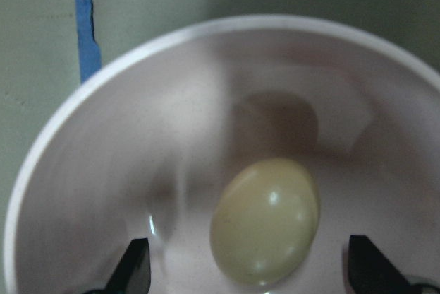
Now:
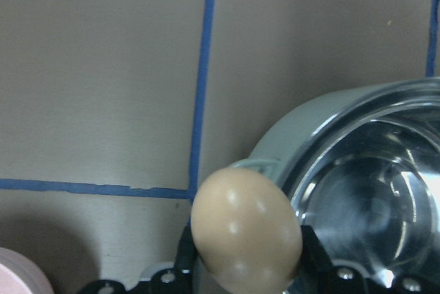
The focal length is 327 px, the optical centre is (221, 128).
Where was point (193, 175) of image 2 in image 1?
out of view
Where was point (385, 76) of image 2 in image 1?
out of view
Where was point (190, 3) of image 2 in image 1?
out of view
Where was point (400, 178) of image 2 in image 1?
out of view
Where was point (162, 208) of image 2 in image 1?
out of view
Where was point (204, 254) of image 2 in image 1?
moved
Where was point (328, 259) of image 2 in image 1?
on the gripper
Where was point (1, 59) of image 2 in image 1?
out of view
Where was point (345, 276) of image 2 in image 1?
on the gripper
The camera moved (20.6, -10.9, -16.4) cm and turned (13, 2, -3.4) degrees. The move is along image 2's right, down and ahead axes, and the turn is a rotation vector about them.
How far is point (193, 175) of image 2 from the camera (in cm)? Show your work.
In image 1: out of view, so can't triangulate
Depth by eye ≈ 33.3 cm
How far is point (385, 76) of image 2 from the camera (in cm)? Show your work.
In image 1: out of view, so can't triangulate
Depth by eye ≈ 34.8 cm
